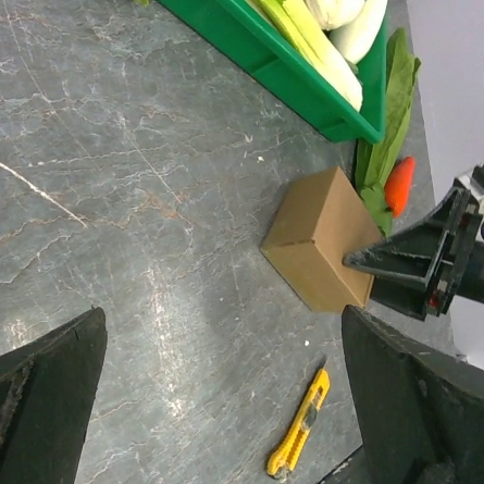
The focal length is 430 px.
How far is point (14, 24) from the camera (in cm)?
27.4
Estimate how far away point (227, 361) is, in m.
0.381
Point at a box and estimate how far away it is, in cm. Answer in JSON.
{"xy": [322, 223], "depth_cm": 39.7}
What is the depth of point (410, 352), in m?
0.099
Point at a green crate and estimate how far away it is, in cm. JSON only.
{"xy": [230, 24], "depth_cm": 36.7}
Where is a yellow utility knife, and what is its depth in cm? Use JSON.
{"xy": [283, 461], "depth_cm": 40.3}
